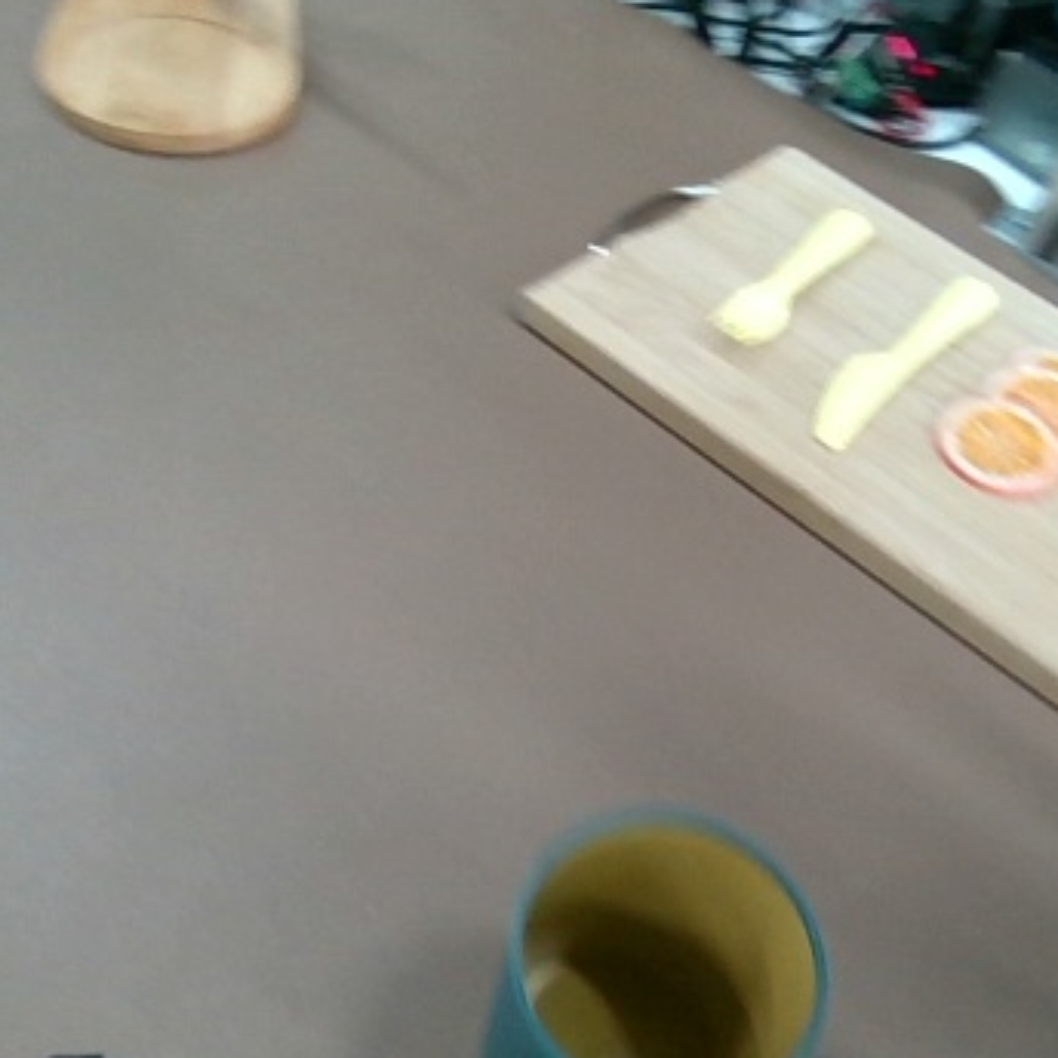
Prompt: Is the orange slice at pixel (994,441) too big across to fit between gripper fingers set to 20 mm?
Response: Yes

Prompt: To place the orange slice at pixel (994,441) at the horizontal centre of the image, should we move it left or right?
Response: Left

